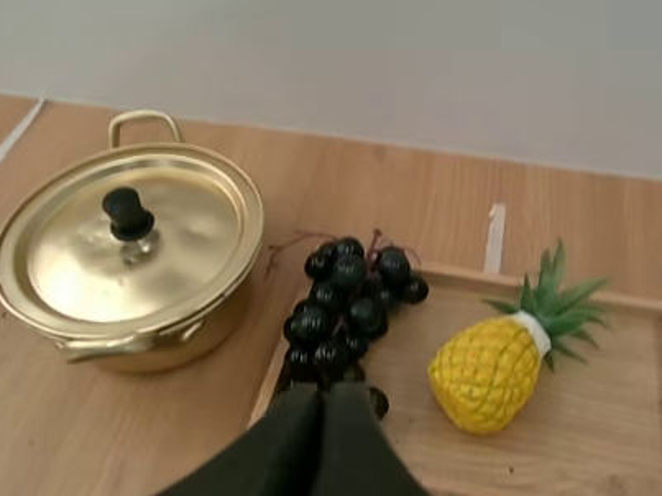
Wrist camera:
### Tell me the distance from the viewpoint to the pot seen at [133, 258]. Roughly is fine.
413 millimetres

### Tell me the distance from the viewpoint to the grapes seen at [344, 304]. Roughly is fine.
403 millimetres

### Tell me the distance from the viewpoint to the pineapple seen at [498, 362]. Roughly is fine.
351 millimetres

### Tell me the distance from the viewpoint to the point at [143, 5]. Roughly is fine.
537 millimetres

### Tell me the distance from the viewpoint to the point at [293, 378]. Roughly is fine.
391 millimetres

### Tell me the distance from the viewpoint to the point at [398, 355]. Roughly is fine.
426 millimetres

### Which one is less deep in the scene, the point at [158, 314] or the point at [91, 143]?
The point at [158, 314]

